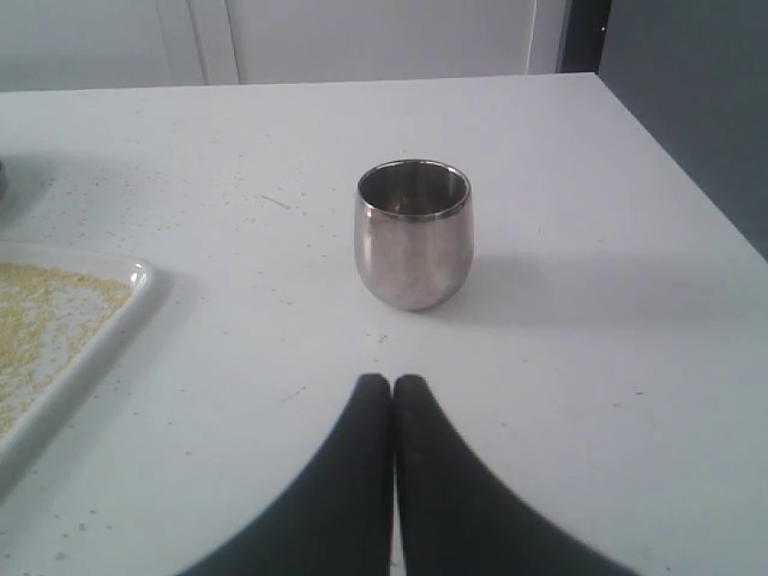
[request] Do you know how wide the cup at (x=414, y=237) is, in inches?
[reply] 2.7 inches.
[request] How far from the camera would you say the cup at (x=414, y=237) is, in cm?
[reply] 32.2 centimetres.
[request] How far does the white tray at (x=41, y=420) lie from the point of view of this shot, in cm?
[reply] 29.9 centimetres.
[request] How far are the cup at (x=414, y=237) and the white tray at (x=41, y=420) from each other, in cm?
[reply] 21.1 centimetres.
